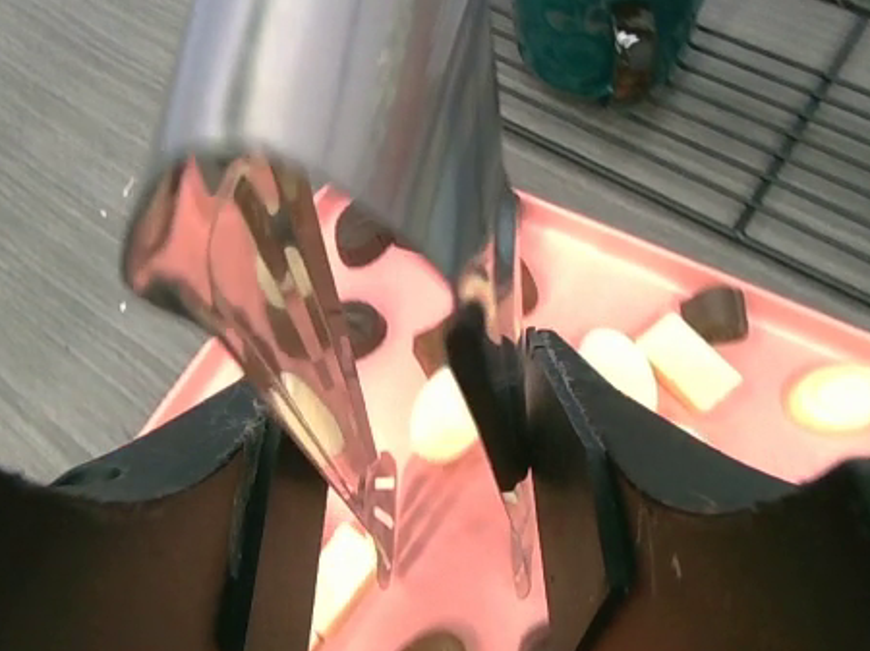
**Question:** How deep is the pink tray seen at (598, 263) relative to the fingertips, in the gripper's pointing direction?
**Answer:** About 4.8 inches, forward only.

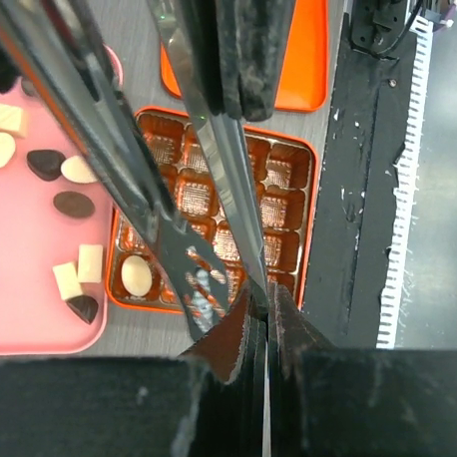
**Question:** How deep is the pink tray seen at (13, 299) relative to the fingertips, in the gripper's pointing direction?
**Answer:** About 4.4 inches, forward only.

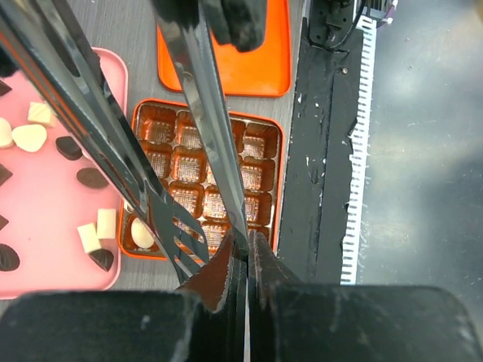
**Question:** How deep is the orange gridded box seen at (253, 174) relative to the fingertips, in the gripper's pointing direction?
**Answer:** About 8.8 inches, forward only.

